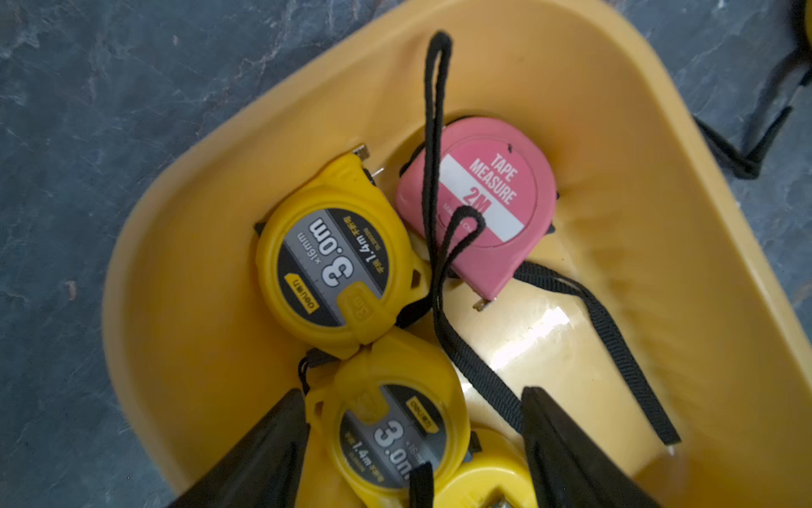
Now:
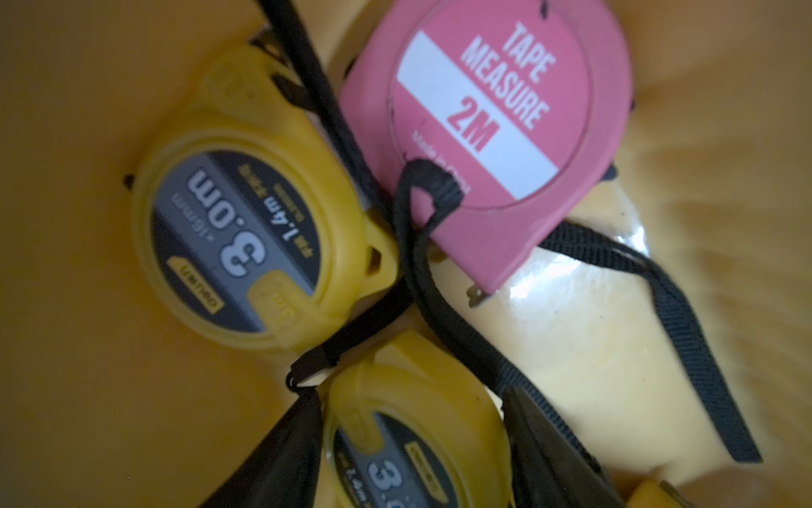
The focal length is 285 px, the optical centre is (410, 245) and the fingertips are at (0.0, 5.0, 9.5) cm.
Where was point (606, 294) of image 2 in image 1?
[559, 314]
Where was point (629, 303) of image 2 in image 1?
[575, 319]
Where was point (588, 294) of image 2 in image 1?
[548, 314]
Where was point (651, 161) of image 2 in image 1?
[574, 226]
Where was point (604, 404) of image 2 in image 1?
[569, 402]
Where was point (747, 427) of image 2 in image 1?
[665, 412]
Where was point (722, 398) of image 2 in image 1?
[644, 390]
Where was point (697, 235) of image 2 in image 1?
[605, 270]
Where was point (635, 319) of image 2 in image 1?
[579, 332]
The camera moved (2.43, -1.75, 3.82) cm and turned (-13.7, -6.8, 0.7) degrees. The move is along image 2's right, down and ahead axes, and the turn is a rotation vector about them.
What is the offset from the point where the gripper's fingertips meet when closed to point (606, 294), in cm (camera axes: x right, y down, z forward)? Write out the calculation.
In image 1: (559, 314)
Lens distortion: small
With the camera's turn undone = (559, 314) rotated by (13.7, 6.8, -0.7) degrees = (600, 245)
Shift in y = 245 - 294 = -49 px
Pixels from centre = 245 - 245 = 0 px
Depth = (focal length · move down - pixels from centre · move ahead) / shift = (285 · (-1.75) - 0 · 3.82) / (-49) = (-498.75 - 0) / (-49) = -498.75 / (-49) = 10.2 cm
Right of the camera ≈ 7.0 cm
Down from the camera ≈ 1.6 cm
From the fingertips = (right, down, depth) - fingertips = (7.0, 1.6, 10.2) - (0.0, 5.0, 9.5) = (7.0, -3.4, 0.7) cm
Between the fingers? no
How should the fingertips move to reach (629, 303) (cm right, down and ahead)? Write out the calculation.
In image 1: (575, 319)
Lens distortion: small
With the camera's turn undone = (575, 319) rotated by (13.7, 6.8, -0.7) degrees = (618, 250)
Shift in y = 250 - 303 = -53 px
Pixels from centre = 250 - 245 = 5 px
Depth = (focal length · move down - pixels from centre · move ahead) / shift = (285 · (-1.75) - 5 · 3.82) / (-53) = (-498.75 - 19.1) / (-53) = -517.85 / (-53) = 9.8 cm
Right of the camera = (x - centre x) · depth / focal length = (629 - 410) · 9.8 / 285 = 7.5 cm
Down from the camera = (y - centre y) · depth / focal length = (303 - 245) · 9.8 / 285 = 2.0 cm
From the fingertips = (right, down, depth) - fingertips = (7.5, 2.0, 9.8) - (0.0, 5.0, 9.5) = (7.5, -3.0, 0.3) cm
Between the fingers? no
